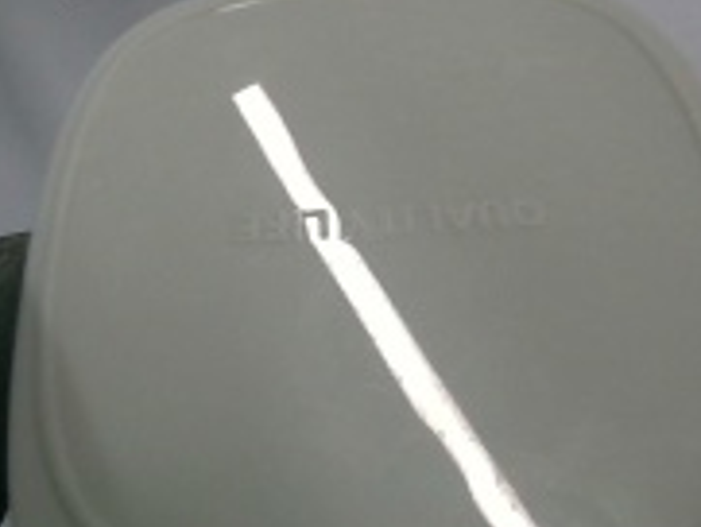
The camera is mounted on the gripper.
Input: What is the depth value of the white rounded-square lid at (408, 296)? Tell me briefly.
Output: About 79 mm from the camera.
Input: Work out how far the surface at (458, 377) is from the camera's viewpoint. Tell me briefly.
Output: That's 75 mm.
